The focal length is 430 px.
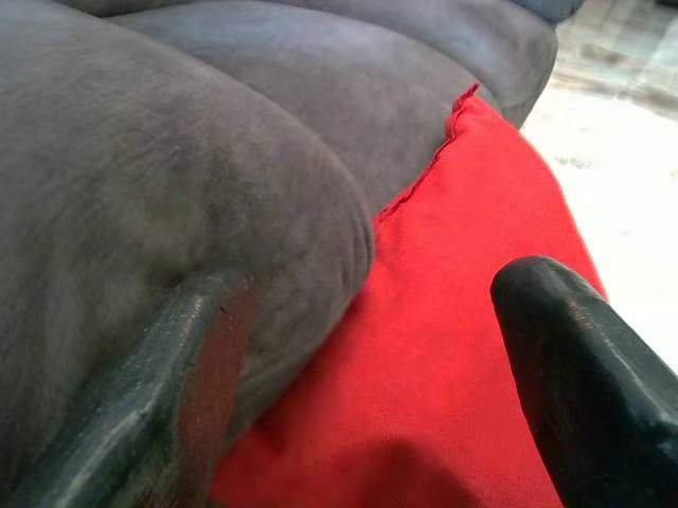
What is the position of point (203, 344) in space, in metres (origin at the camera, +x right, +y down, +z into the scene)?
(-0.023, 0.015, 0.070)

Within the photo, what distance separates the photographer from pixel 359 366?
190 millimetres

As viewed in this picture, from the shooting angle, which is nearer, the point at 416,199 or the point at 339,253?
the point at 339,253

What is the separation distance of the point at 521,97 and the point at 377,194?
516 mm

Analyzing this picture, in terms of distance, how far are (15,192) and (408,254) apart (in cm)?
20.3

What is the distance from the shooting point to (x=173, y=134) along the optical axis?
0.318 feet

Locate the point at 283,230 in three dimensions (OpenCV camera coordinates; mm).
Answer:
(-16, -6, 120)

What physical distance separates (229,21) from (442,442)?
52.3cm

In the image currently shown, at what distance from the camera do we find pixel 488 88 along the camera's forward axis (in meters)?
0.62

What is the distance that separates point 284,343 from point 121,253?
58 millimetres

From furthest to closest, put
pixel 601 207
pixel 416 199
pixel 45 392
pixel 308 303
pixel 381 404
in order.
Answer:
1. pixel 601 207
2. pixel 416 199
3. pixel 381 404
4. pixel 308 303
5. pixel 45 392

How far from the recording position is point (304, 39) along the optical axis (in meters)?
0.48

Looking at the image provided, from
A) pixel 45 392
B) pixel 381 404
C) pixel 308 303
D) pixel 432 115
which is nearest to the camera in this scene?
pixel 45 392

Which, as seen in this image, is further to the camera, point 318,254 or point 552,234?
point 552,234

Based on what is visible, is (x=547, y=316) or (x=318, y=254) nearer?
(x=547, y=316)

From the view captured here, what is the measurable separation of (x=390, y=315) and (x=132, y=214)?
0.498 ft

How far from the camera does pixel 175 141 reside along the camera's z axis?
97 mm

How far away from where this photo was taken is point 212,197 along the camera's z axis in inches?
3.89

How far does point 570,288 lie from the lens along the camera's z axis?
0.08 meters

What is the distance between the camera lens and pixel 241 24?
1.661 ft

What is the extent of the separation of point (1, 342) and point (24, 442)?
0.02 m

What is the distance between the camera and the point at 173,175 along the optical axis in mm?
91

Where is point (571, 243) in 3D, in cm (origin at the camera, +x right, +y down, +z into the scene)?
(17.8, -0.5, 32.9)
